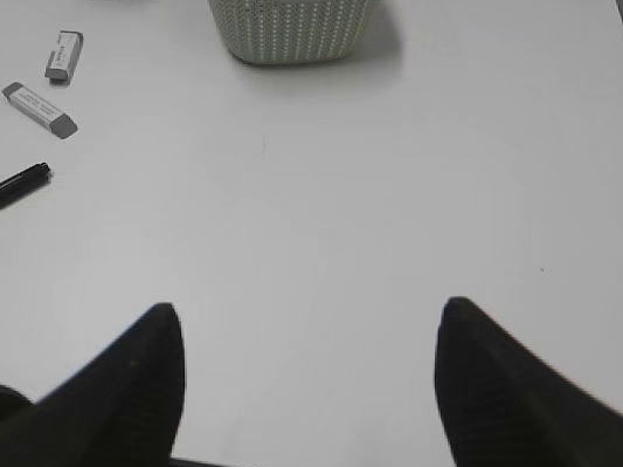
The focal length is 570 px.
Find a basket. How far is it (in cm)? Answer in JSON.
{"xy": [277, 13], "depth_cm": 43.9}
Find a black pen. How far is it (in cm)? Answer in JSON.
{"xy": [30, 179], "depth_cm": 39.6}
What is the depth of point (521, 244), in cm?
41.1
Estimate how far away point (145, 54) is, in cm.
48.8
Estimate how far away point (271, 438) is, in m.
0.321
